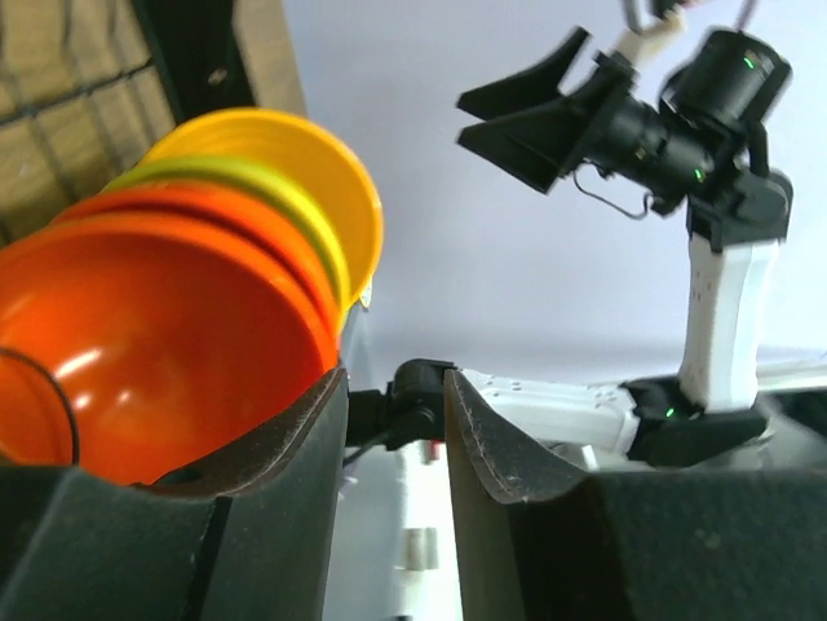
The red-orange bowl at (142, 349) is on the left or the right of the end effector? Left
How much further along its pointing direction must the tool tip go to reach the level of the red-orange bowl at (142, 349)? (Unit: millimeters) 27 mm
